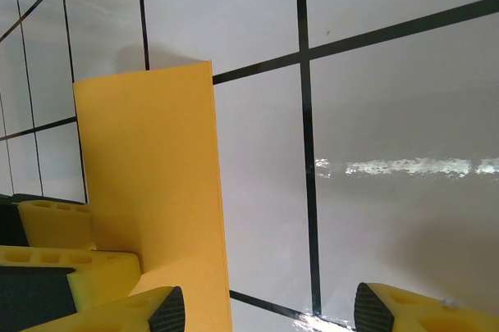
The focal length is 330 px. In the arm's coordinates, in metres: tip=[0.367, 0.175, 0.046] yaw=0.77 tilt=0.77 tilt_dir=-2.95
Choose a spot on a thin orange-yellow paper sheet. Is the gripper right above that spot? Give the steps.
Thin orange-yellow paper sheet: at (146, 123)
Where the gripper would land: (328, 269)
Offset right in the image ≈ -0.091 m
Offset up in the image ≈ 0.061 m
Image right, in the arm's axes = (cos(yaw), sin(yaw)) = (cos(0.77), sin(0.77)) = (0.718, 0.696)
Image up, in the arm's axes = (-sin(yaw), cos(yaw)) = (-0.696, 0.718)
Move = offset right × image right + offset up × image up = -0.091 × (0.718, 0.696) + 0.061 × (-0.696, 0.718) = (-0.108, -0.020) m
Target = tip + move = (0.367, 0.175) + (-0.108, -0.020) = (0.259, 0.155) m
Distance to move = √((-0.108)² + (-0.020)²) = 0.110 m
Lined up (within 0.02 m)? 0.110 ≥ 0.02, so no
